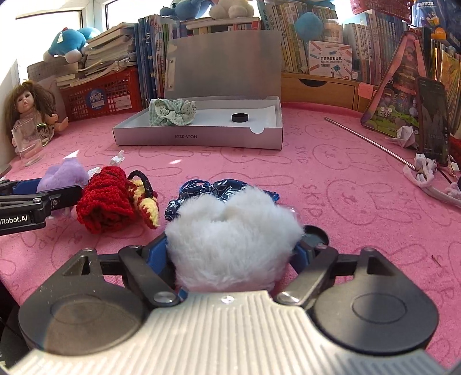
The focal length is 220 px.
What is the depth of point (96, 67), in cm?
50.2
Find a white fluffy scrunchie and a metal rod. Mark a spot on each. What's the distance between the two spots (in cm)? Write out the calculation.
White fluffy scrunchie: at (230, 228), depth ≈ 11.2 cm
Metal rod: at (369, 141), depth ≈ 33.3 cm
Gap across the image ≈ 28.1 cm
Depth gap = 33.3 - 11.2 = 22.1 cm
Straight-line distance = √(gap across the image² + depth gap²) = √(28.1² + 22.1²) = 35.7 cm
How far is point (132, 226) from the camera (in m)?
0.19
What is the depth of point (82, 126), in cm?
54.2
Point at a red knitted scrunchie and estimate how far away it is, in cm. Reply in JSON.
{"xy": [107, 199], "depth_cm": 16.5}
